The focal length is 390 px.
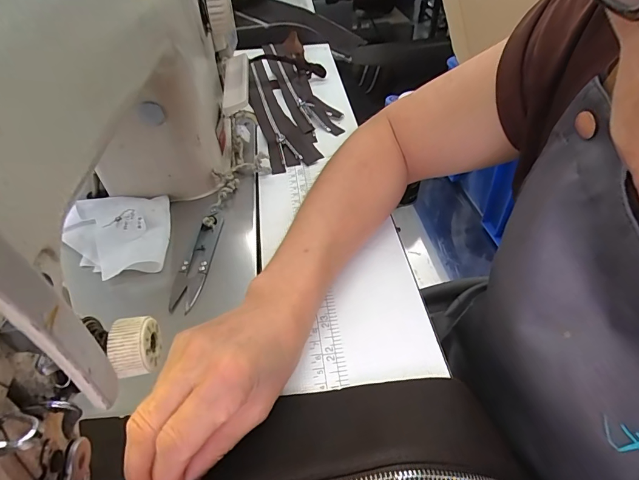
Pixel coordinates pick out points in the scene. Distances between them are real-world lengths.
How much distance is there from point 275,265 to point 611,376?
19.5 cm

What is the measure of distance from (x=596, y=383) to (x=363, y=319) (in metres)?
0.14

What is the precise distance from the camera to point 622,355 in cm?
18.7

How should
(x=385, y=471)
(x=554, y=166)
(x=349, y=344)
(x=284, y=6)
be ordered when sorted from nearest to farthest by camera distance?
(x=385, y=471), (x=554, y=166), (x=349, y=344), (x=284, y=6)

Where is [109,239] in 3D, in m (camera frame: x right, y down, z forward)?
(-0.176, -0.001, 0.328)

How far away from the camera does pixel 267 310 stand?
0.778ft

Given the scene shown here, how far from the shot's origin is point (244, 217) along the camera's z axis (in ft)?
1.17

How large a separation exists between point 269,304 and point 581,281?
17.6 cm

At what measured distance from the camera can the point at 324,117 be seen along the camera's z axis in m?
0.47

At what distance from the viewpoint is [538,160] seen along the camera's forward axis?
0.843ft

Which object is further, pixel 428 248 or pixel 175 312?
pixel 428 248

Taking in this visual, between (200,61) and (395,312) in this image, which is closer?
(395,312)

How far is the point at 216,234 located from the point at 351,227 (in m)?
0.12

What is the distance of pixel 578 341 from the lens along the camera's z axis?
204mm

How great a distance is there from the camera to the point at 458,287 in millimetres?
503

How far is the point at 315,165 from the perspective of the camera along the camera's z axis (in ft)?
1.34

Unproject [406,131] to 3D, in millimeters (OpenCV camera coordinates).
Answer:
(72, -90, 323)

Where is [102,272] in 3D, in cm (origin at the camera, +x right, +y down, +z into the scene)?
(-17.3, 2.6, 31.1)

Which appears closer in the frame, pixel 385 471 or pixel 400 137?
pixel 385 471

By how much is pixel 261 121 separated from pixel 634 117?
1.378ft

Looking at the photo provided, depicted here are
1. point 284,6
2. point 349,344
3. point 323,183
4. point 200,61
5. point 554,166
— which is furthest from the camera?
point 284,6

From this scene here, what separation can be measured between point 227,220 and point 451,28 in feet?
1.81

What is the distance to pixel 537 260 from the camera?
0.22 meters
